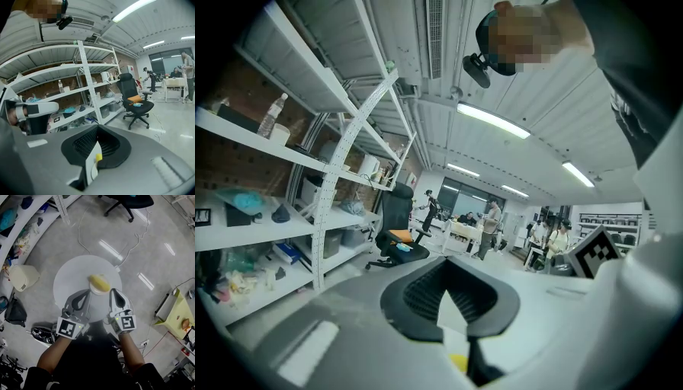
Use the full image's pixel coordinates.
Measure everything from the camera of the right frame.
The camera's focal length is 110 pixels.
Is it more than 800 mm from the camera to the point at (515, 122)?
Yes
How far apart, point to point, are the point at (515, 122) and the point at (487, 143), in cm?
Approx. 93.4 cm
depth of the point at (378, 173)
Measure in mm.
Approx. 1263 mm
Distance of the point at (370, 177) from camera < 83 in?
Yes
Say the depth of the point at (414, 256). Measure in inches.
Approx. 42.6 in
